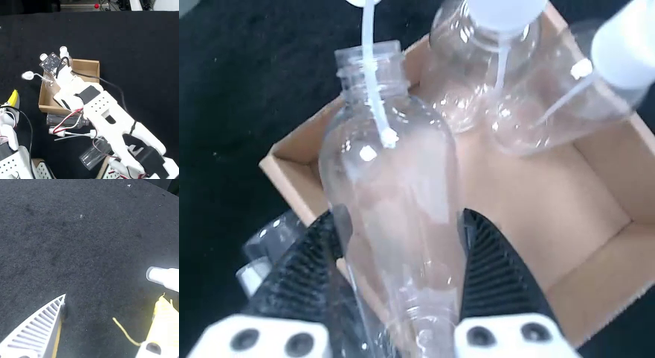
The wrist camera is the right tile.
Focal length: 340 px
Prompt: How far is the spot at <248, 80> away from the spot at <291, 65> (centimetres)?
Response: 2.7 cm

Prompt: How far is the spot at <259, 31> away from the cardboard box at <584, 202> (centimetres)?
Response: 22.7 cm

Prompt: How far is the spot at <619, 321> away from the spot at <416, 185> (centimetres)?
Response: 17.5 cm

